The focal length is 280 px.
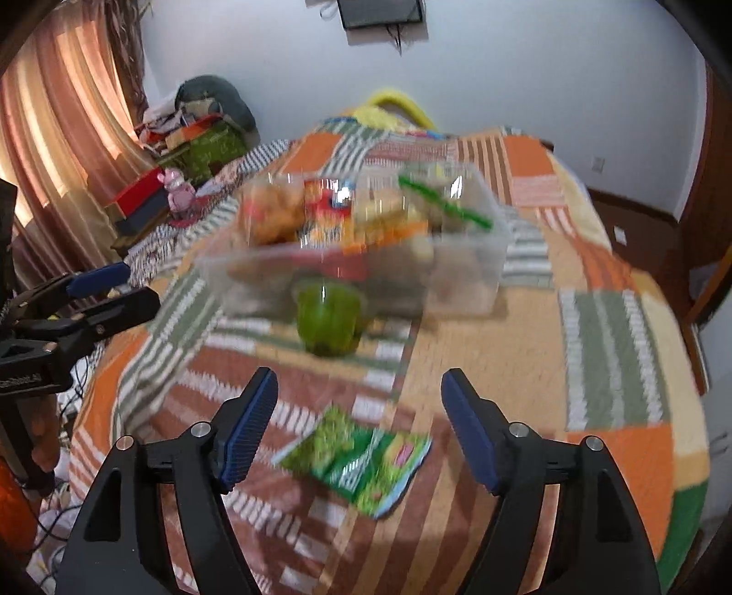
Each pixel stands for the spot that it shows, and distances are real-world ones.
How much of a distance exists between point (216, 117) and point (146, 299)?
178.5 cm

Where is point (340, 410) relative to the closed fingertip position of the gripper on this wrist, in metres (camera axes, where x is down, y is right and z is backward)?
(0.032, -0.013, -0.044)

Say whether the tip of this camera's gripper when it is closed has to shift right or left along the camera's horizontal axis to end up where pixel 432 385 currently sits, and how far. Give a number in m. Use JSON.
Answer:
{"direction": "right", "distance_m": 0.048}

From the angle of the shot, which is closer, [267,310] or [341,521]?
[341,521]

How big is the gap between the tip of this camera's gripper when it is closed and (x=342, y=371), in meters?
0.069

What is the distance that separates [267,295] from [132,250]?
37.20 inches

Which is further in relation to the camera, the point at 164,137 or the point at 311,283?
the point at 164,137

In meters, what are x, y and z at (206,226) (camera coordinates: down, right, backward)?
(-0.170, -0.334, -0.542)

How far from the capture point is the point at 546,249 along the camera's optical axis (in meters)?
0.230

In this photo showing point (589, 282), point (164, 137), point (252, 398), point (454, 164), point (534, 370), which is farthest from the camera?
point (164, 137)

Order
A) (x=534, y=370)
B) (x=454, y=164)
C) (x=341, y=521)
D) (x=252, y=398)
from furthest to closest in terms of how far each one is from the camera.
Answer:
(x=454, y=164) → (x=534, y=370) → (x=341, y=521) → (x=252, y=398)

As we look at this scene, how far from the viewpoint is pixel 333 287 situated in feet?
0.657

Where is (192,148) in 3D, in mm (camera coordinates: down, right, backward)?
(-872, -924, -1207)

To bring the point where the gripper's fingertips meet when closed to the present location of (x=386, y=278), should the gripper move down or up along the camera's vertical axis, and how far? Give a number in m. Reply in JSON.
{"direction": "up", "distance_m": 0.054}

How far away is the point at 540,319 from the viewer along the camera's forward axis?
189 millimetres

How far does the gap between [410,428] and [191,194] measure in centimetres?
120.5

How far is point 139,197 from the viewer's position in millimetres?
830

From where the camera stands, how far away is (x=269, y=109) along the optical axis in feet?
4.547

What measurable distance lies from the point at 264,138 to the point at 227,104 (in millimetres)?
367

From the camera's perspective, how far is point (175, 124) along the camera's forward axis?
1.196 meters

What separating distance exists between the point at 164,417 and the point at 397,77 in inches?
63.56

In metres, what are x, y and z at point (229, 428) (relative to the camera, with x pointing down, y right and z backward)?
(0.038, -0.039, -0.074)

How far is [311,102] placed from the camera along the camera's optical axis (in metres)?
1.320

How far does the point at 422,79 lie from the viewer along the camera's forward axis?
109.0 centimetres

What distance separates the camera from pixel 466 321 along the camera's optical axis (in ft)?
0.682

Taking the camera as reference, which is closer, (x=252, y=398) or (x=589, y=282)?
(x=252, y=398)

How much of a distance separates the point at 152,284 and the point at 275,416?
43.5cm
